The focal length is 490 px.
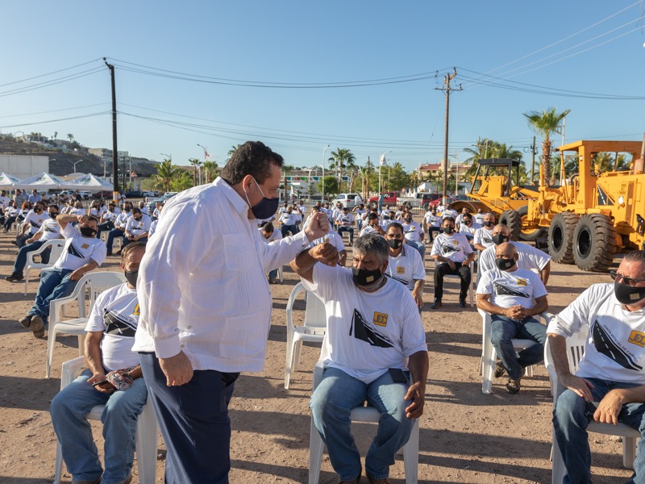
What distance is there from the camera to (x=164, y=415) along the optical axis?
203 centimetres

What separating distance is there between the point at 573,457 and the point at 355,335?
1.40 meters

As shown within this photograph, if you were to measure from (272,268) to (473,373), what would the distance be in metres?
3.13

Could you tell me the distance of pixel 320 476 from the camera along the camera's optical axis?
10.3ft

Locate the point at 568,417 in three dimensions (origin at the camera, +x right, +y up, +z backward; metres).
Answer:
(1.39, -0.99, -2.76)

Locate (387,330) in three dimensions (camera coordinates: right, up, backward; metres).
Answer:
(0.42, -0.57, -3.15)

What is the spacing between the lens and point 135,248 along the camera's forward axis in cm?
362

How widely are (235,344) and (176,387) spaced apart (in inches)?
11.0

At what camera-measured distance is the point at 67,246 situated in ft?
20.9

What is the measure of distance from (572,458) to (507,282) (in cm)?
243

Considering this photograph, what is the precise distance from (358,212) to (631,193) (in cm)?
1158

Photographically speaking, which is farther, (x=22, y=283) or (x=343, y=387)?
(x=22, y=283)

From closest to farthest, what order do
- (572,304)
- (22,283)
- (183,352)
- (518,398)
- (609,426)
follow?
(183,352), (609,426), (572,304), (518,398), (22,283)

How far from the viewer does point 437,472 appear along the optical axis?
3206 millimetres

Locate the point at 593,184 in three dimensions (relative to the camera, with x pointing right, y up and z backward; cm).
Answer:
(647, 137, -1167)

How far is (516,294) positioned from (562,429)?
2278 mm

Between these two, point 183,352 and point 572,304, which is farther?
point 572,304

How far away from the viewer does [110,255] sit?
13.7 m

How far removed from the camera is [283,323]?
22.9ft

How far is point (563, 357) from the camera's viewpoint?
10.3ft

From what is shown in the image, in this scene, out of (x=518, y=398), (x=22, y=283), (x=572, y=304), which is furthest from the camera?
(x=22, y=283)

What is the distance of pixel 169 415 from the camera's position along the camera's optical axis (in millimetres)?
2023

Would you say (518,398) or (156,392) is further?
(518,398)
